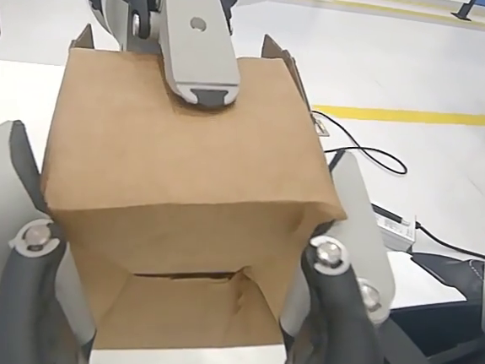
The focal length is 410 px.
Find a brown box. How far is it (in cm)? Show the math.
Position in the image: (184, 158)
Endpoints: (42, 194), (336, 194)
Apparent size = 336 - 42 = 294 px
True size ~ 7.2 cm
Distance from the camera = focal length * true size / apparent size = 410 * 7.2 / 294 = 10.0 cm
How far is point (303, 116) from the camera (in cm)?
11.8
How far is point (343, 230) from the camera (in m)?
0.098
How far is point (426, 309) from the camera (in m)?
0.692
